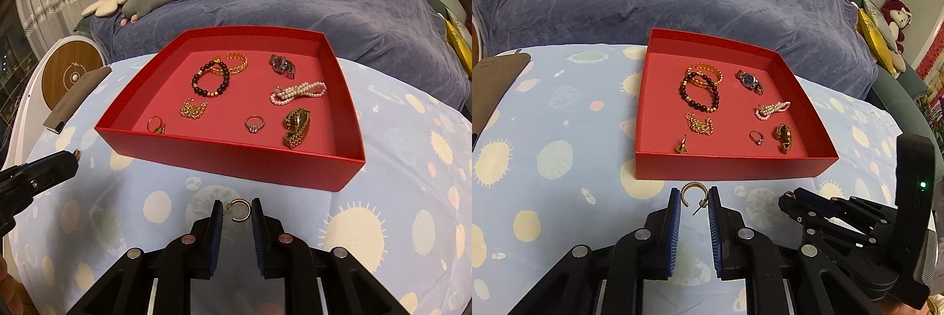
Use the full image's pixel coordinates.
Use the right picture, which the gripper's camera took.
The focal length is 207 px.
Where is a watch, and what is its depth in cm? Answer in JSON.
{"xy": [749, 81], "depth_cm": 32.7}
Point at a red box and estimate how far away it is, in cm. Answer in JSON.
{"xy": [728, 166], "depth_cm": 19.2}
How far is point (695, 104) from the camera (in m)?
0.273
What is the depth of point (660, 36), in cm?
30.6
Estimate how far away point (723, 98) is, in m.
0.302
